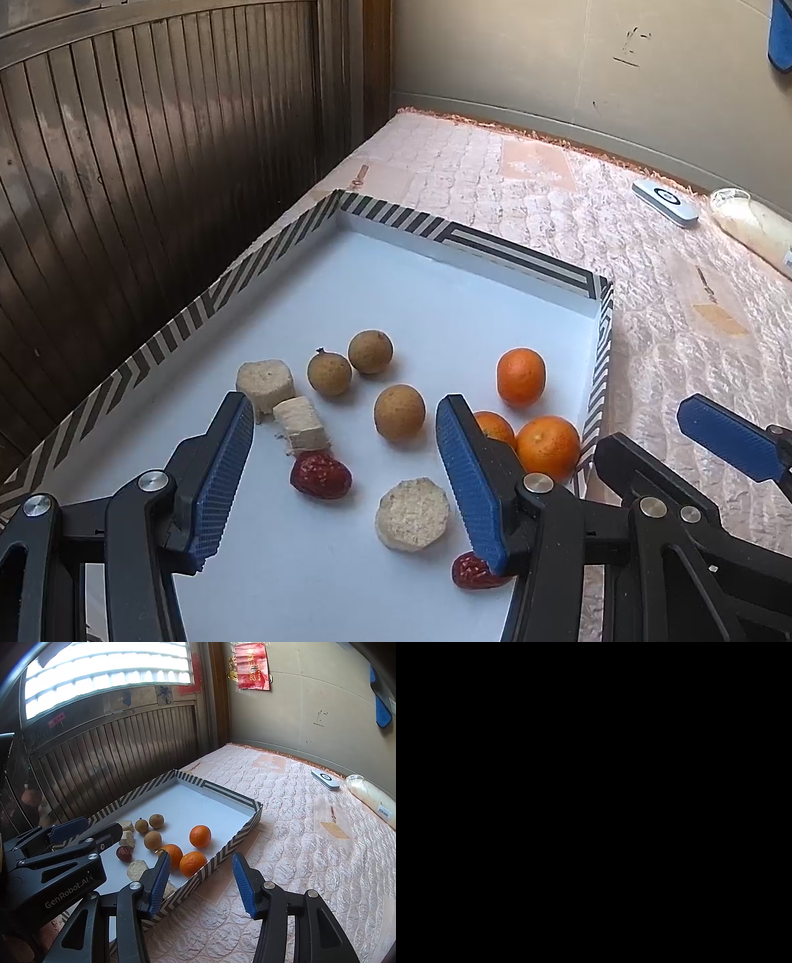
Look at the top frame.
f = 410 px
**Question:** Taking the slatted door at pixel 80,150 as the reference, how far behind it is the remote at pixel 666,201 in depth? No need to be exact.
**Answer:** approximately 21 centimeters

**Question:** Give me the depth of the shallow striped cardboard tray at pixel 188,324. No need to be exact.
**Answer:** approximately 21 centimeters

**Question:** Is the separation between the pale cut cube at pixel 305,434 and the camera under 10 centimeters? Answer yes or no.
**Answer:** no

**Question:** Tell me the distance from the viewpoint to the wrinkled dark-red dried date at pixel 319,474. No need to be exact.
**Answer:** approximately 17 centimeters

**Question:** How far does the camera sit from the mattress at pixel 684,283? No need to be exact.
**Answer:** approximately 34 centimeters

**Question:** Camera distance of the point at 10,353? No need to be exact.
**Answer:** approximately 20 centimeters

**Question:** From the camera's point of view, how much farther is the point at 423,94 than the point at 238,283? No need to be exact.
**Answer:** approximately 50 centimeters

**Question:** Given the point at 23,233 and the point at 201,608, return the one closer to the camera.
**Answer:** the point at 201,608

